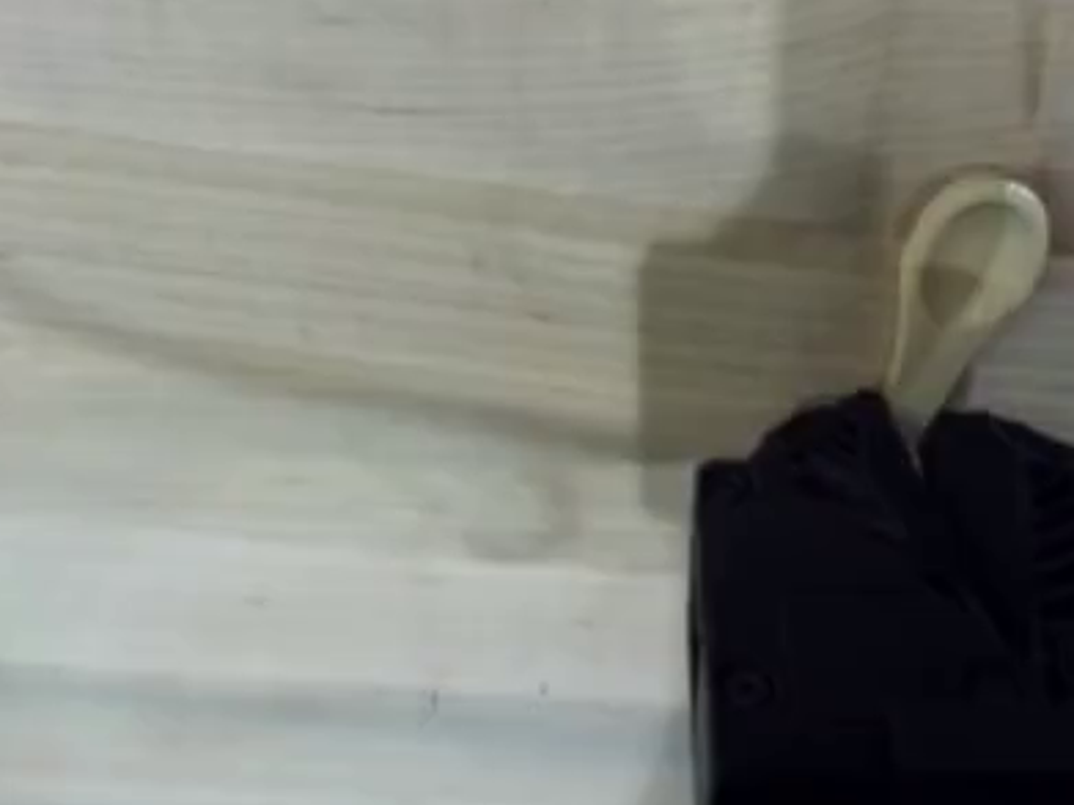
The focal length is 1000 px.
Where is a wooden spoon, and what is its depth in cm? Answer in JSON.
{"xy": [957, 298], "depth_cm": 20.4}
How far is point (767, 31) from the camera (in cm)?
16.9
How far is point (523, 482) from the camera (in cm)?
21.6
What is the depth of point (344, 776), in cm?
26.6
